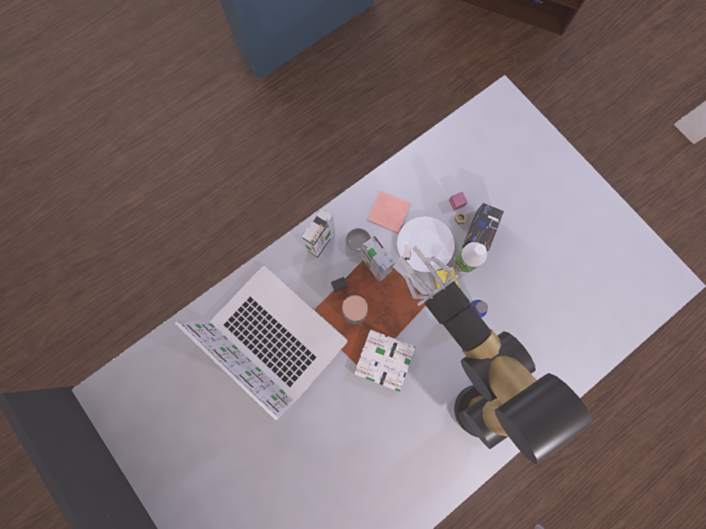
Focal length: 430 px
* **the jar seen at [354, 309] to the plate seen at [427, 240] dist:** 0.3 metres
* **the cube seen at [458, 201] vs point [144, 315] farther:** point [144, 315]
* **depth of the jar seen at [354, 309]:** 1.2 metres
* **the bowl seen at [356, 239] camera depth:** 1.3 metres
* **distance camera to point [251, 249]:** 2.0 metres
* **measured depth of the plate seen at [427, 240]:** 1.3 metres
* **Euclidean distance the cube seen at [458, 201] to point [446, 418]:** 0.6 metres
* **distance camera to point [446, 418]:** 1.2 metres
